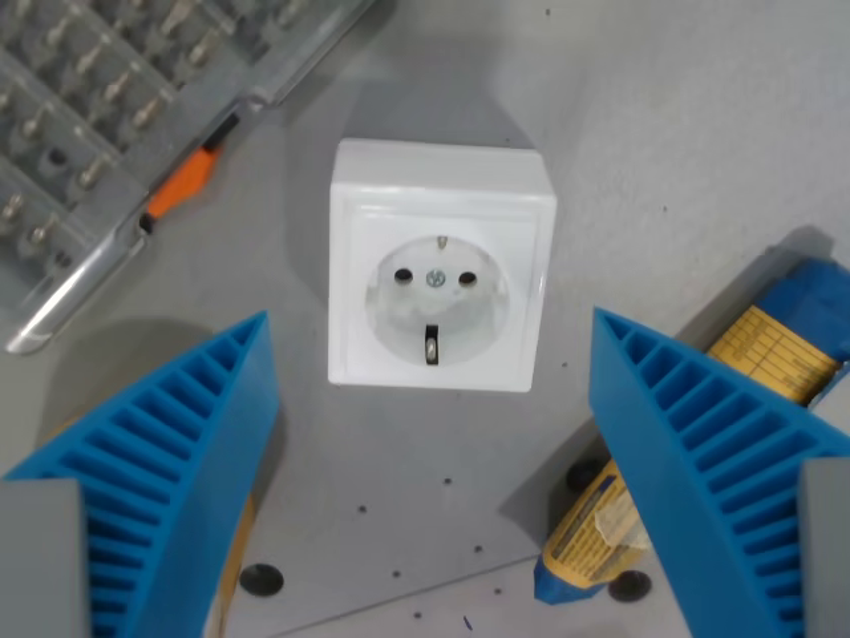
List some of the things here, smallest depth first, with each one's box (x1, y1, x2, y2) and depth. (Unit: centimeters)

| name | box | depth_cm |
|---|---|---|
| clear plastic organizer case | [0, 0, 375, 354] | 22.8 |
| white power socket | [328, 140, 556, 392] | 23.2 |
| yellow and blue tube | [534, 259, 850, 605] | 25.9 |

